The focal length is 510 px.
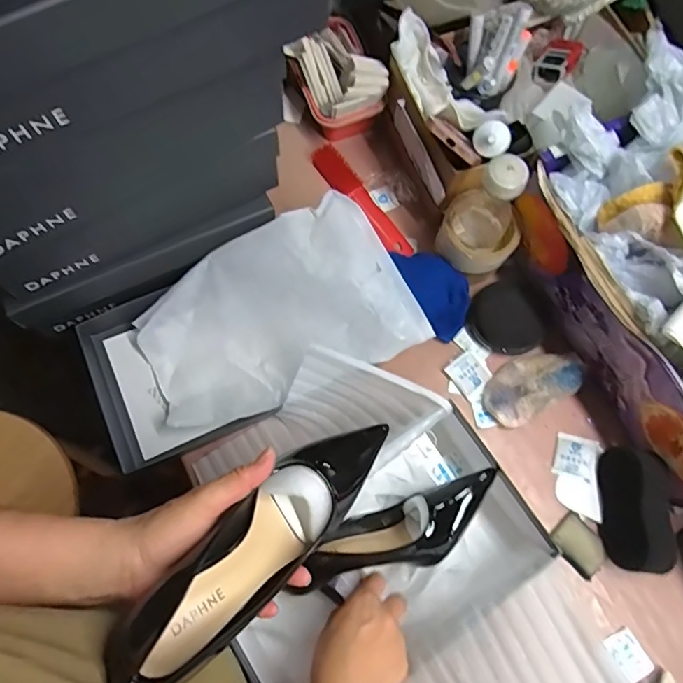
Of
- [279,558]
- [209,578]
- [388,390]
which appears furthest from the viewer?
[388,390]

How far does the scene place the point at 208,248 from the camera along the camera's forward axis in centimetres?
57.8

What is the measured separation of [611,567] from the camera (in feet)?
1.849

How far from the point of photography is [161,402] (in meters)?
0.597

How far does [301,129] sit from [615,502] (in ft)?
2.001

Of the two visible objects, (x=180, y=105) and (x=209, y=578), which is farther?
(x=180, y=105)

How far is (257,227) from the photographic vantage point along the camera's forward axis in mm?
573

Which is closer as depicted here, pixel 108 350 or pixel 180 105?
pixel 180 105

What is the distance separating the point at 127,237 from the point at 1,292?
12.8cm

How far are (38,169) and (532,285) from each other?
0.519 metres

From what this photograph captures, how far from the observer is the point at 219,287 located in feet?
1.867

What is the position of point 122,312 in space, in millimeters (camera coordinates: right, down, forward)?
(-257, -34, 603)

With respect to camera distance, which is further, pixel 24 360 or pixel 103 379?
pixel 24 360

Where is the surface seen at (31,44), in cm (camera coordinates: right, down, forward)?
(-17.6, -16.8, 29.1)

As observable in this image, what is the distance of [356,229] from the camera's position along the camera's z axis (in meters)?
0.583

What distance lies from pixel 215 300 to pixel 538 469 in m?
0.415

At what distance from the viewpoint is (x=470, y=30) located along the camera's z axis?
61.2 cm

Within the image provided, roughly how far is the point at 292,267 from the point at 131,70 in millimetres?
248

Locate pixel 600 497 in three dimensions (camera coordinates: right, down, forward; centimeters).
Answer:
(28.9, 17.4, 57.3)

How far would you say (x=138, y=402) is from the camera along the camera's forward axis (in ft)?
1.947

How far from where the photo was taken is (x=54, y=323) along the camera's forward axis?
584 mm

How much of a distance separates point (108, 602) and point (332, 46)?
26.53 inches

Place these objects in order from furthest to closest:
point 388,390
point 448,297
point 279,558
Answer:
point 448,297 → point 388,390 → point 279,558
